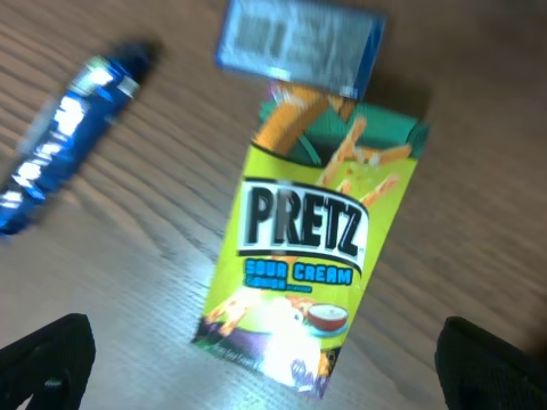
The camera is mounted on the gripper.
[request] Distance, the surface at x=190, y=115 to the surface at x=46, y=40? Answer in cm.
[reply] 10.4
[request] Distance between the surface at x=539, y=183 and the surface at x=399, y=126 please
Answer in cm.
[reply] 8.4
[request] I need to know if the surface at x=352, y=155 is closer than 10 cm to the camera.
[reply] nope
